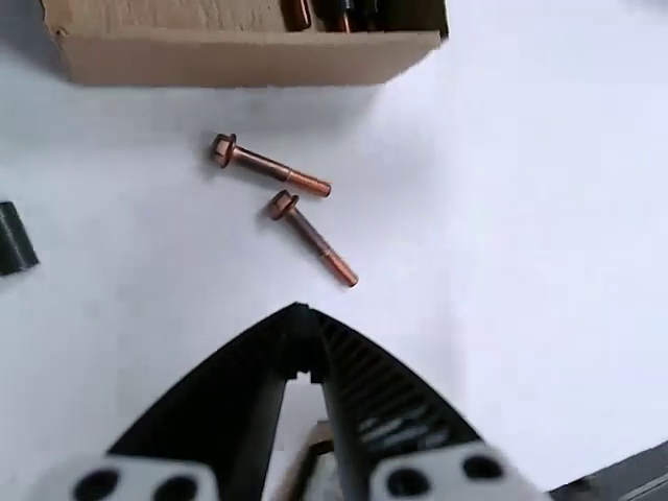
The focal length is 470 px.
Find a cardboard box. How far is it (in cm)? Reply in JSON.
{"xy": [239, 55], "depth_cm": 23.0}
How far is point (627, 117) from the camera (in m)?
0.402
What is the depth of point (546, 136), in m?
0.368
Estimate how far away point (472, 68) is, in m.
0.346
